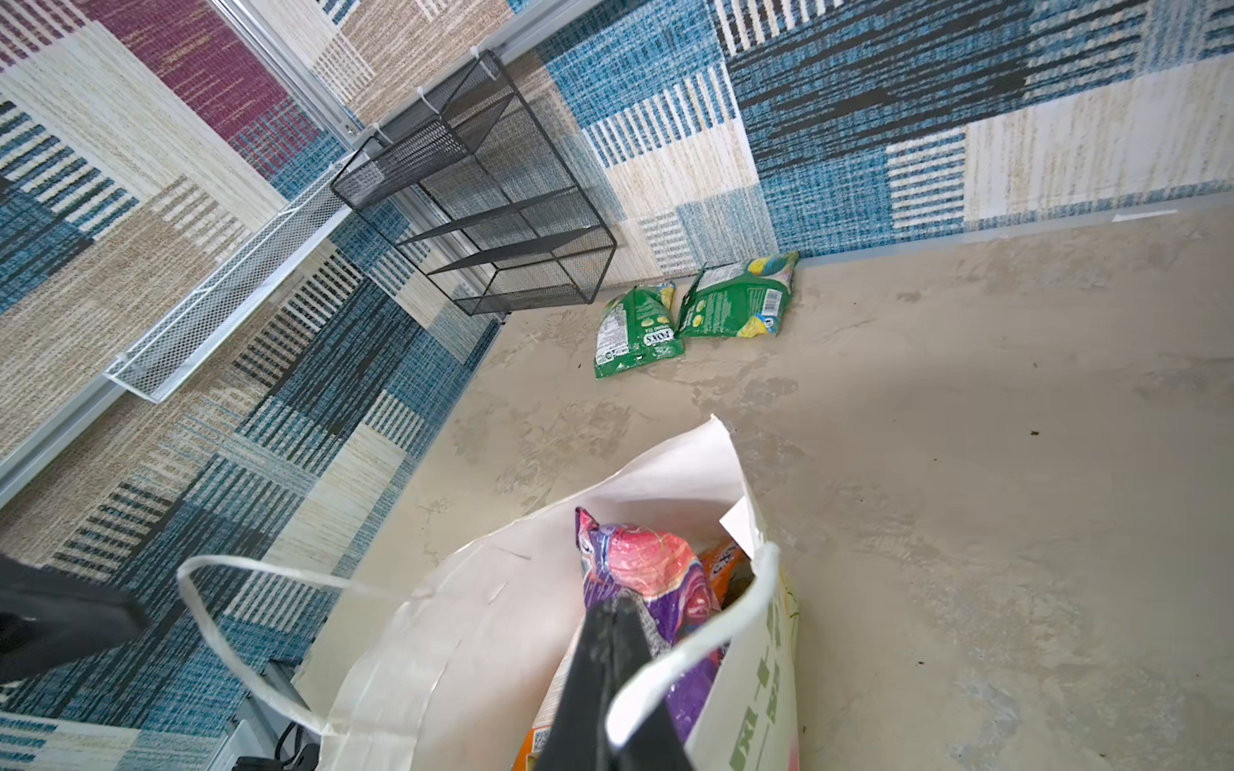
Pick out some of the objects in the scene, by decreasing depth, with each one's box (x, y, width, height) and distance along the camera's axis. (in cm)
- black wire shelf rack: [331, 51, 285, 264]; 77.9 cm
- green snack bag: [595, 283, 89, 95]; 63.8 cm
- white mesh shelf: [105, 163, 245, 240]; 56.3 cm
- green snack bag: [678, 252, 121, 86]; 55.9 cm
- white paper bag: [178, 417, 620, 354]; 26.1 cm
- purple snack package: [576, 507, 146, 236]; 20.5 cm

